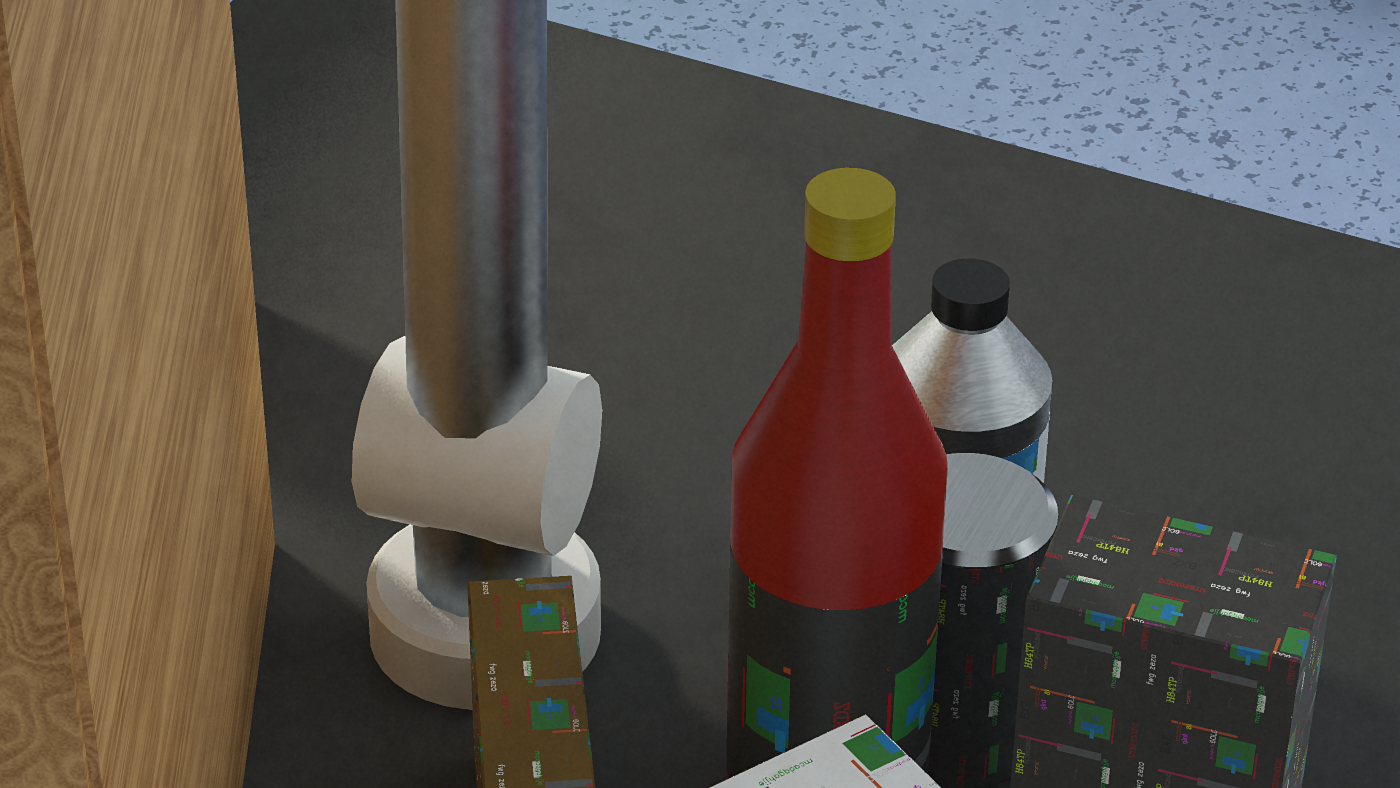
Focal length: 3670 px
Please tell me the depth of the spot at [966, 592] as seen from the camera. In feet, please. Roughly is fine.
4 feet

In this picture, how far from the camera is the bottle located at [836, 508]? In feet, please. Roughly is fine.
4 feet

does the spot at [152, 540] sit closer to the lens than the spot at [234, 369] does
Yep

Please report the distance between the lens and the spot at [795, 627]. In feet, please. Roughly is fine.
4 feet

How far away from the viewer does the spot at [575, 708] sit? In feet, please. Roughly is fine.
4 feet

